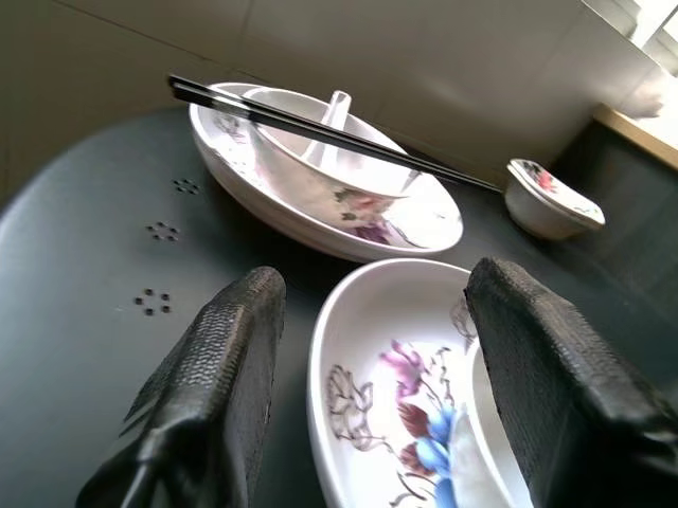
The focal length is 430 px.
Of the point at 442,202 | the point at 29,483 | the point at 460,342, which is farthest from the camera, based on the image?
the point at 442,202

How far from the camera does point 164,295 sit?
195 mm

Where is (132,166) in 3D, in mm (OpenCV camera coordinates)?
(-127, -51, 265)

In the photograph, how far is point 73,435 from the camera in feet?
0.43

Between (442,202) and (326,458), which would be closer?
(326,458)

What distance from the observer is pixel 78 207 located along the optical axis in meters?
0.21

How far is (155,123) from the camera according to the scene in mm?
321

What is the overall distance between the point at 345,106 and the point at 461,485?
27.4cm

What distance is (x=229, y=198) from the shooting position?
28.4 centimetres

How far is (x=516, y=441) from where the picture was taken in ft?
0.25

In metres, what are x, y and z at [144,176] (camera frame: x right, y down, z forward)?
(-0.118, -0.044, 0.262)

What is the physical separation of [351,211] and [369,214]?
15 millimetres

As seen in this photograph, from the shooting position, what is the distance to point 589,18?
0.56 m

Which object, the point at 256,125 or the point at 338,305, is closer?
the point at 338,305

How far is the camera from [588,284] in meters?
0.50

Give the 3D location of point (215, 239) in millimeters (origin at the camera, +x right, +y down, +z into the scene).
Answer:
(-70, -5, 244)

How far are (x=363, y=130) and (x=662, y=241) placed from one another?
0.45m

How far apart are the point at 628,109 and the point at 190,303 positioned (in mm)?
772

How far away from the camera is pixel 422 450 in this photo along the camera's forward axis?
0.18 metres

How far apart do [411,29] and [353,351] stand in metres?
0.44

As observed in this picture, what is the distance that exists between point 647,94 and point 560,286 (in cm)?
45.3

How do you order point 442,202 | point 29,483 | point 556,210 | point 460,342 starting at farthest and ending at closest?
point 556,210
point 442,202
point 460,342
point 29,483

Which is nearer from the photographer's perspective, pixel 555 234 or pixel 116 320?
pixel 116 320
